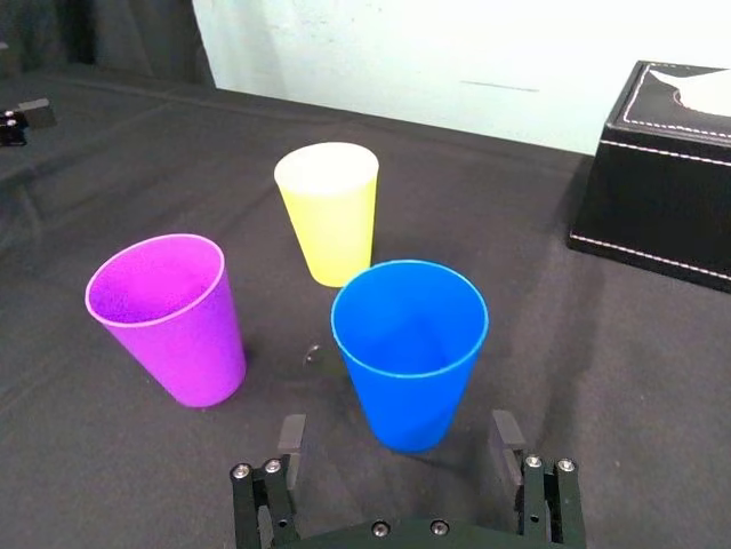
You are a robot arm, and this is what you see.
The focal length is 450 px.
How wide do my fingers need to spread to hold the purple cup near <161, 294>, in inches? 2.3 in or so.
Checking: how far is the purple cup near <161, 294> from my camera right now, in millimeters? Roughly 249 mm from the viewpoint.
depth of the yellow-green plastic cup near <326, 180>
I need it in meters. The yellow-green plastic cup near <326, 180> sits about 0.308 m away.
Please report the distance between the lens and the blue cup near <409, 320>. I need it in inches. 8.9 in or so.
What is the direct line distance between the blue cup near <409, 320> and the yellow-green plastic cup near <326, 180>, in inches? The distance is about 5.1 in.
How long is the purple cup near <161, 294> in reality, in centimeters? I'd put the purple cup near <161, 294> at 9.2 cm.
